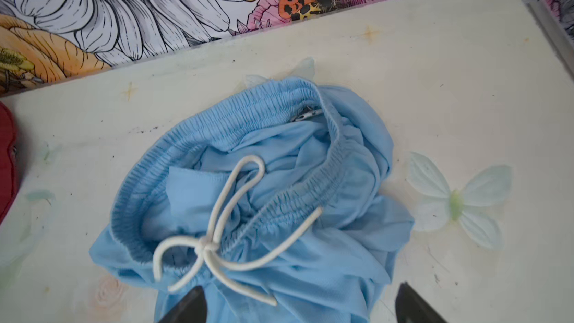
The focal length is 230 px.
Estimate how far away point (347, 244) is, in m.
0.198
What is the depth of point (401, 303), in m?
0.086
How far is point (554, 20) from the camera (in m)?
0.333
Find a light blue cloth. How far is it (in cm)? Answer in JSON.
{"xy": [363, 243], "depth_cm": 20.2}
